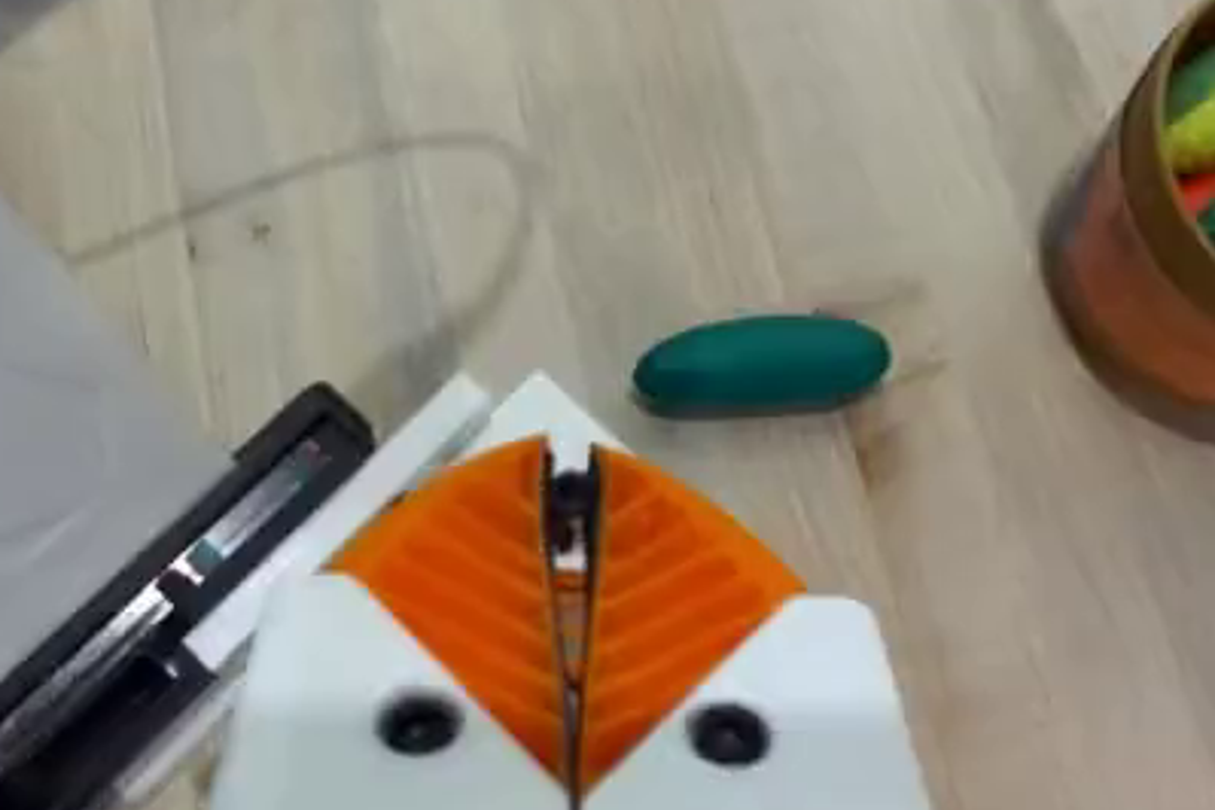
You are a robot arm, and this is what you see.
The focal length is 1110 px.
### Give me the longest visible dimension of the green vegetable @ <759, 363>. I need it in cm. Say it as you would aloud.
nine centimetres

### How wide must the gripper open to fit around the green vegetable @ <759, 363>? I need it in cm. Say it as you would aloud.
four centimetres

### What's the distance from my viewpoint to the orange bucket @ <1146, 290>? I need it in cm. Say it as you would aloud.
thirty-seven centimetres

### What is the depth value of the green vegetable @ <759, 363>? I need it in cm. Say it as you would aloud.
thirty-nine centimetres

